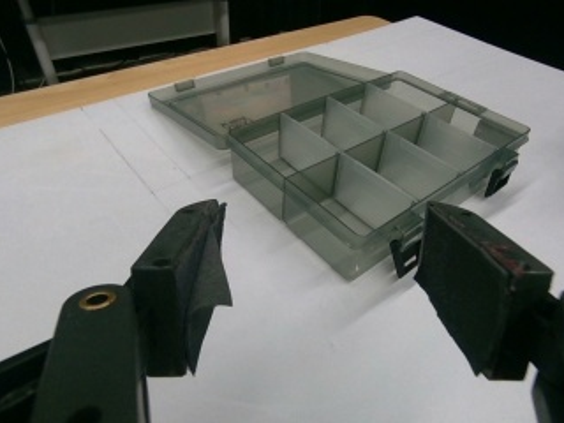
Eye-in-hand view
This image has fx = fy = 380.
The camera is separated from the spot at pixel (402, 92) by 36.0 cm.
Relative to the camera, the spot at pixel (293, 57) sits at a depth of 45.3 cm.
From the camera's viewpoint, the farther of the spot at pixel (541, 89) and the spot at pixel (244, 399) is the spot at pixel (541, 89).
